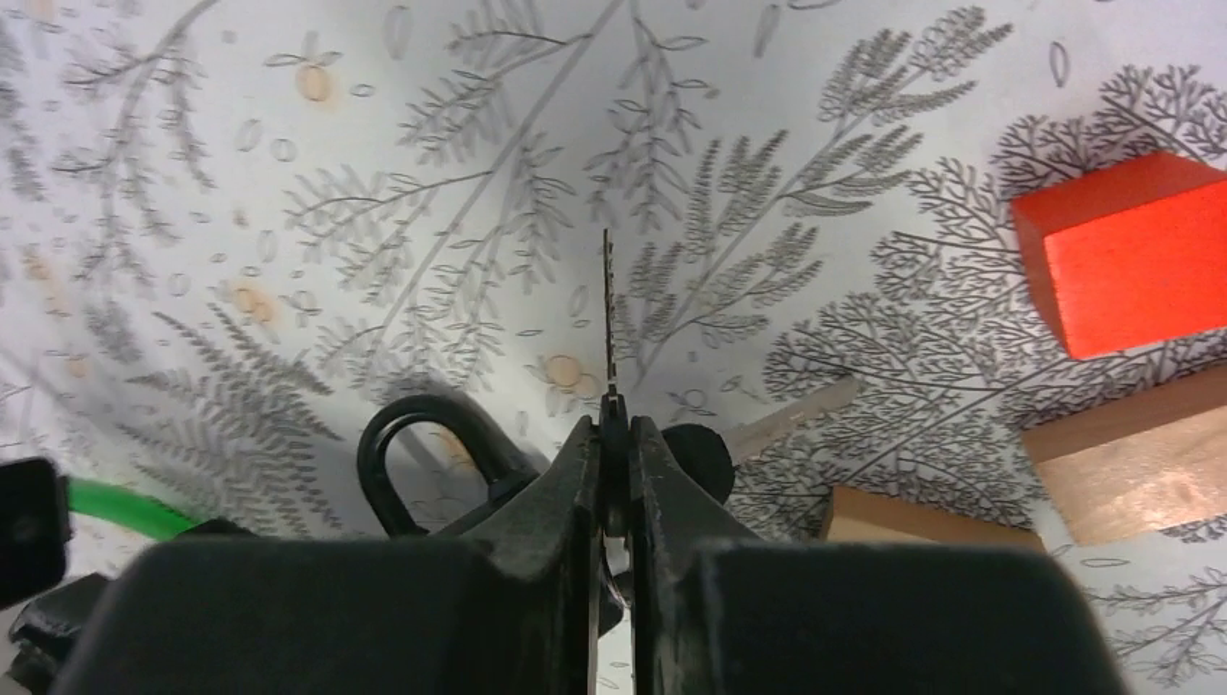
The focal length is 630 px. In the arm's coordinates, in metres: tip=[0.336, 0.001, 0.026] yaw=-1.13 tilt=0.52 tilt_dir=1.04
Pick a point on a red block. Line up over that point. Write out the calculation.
Red block: at (1122, 230)
Spot straight below the gripper: (642, 387)
Offset right in the image ≈ 0.086 m
Offset up in the image ≈ 0.056 m
Image right, in the arm's axes = (cos(yaw), sin(yaw)) = (cos(-1.13), sin(-1.13)) = (0.427, -0.904)
Image up, in the arm's axes = (-sin(yaw), cos(yaw)) = (0.904, 0.427)
Move = offset right × image right + offset up × image up = 0.086 × (0.427, -0.904) + 0.056 × (0.904, 0.427) = (0.087, -0.054) m
Goal = tip + move = (0.336, 0.001) + (0.087, -0.054) = (0.423, -0.053) m
Distance to move = √(0.087² + (-0.054)²) = 0.102 m
Lined up already (within 0.02 m)? 0.102 ≥ 0.02, so no
